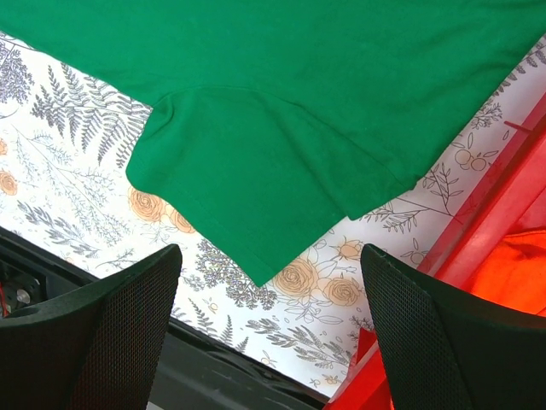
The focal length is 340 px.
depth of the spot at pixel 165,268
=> 12.9 centimetres
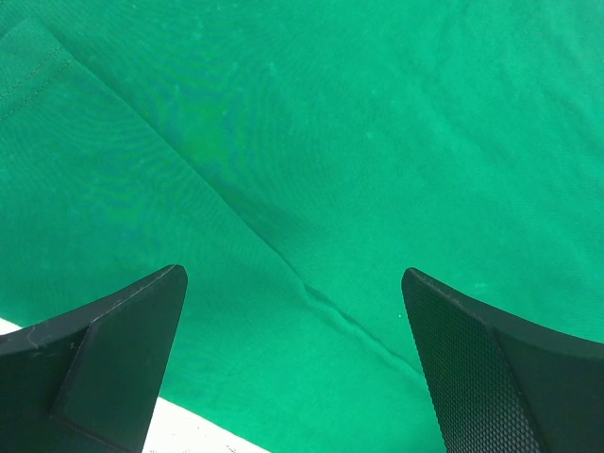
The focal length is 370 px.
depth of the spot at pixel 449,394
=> 10.3 centimetres
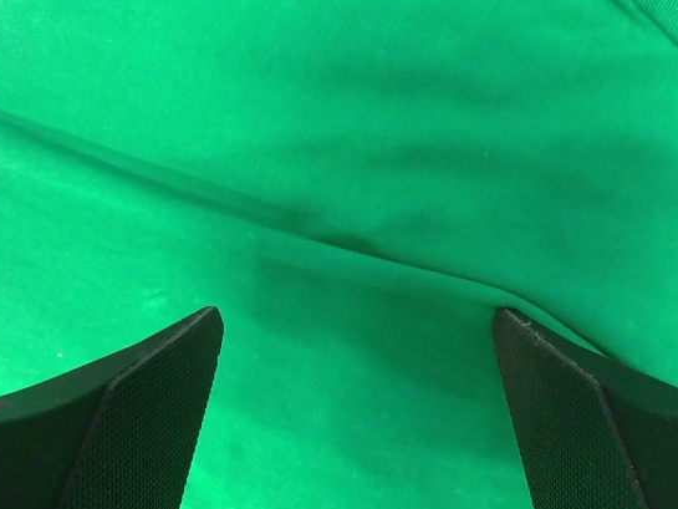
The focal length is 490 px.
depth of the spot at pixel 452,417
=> 16.1 centimetres
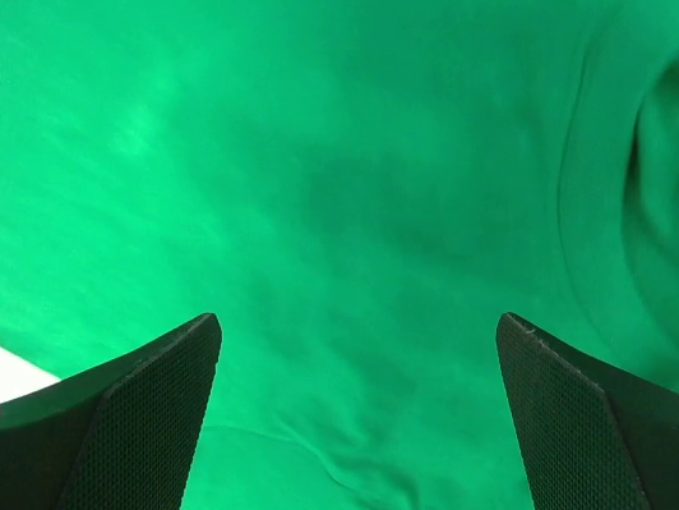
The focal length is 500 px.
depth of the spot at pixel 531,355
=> 11.8 centimetres
